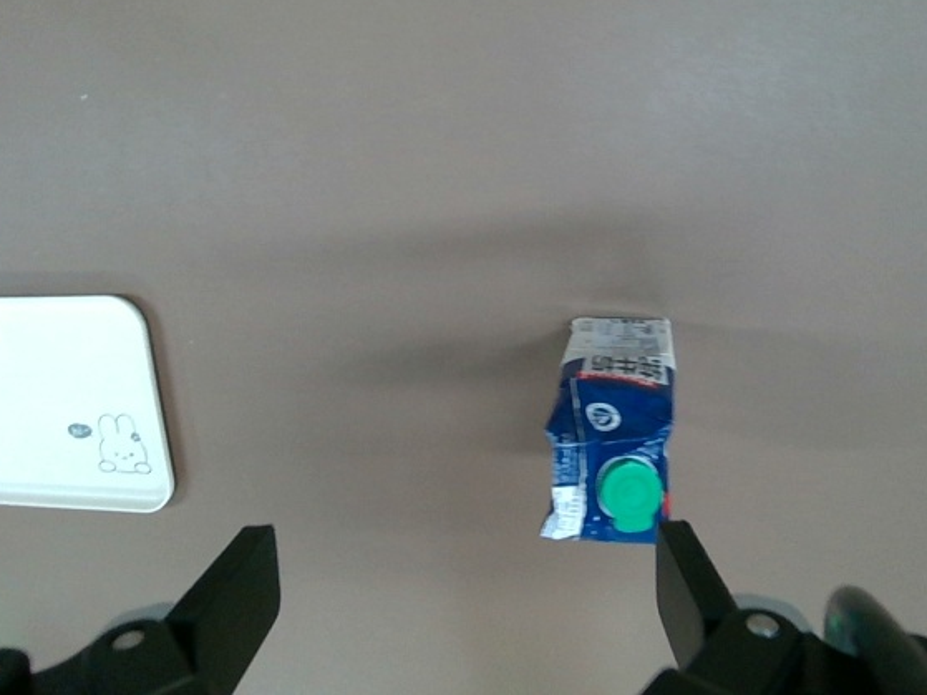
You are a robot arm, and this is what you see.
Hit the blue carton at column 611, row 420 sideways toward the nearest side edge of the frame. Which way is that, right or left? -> Right
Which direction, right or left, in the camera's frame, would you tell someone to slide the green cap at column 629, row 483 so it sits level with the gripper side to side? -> Left
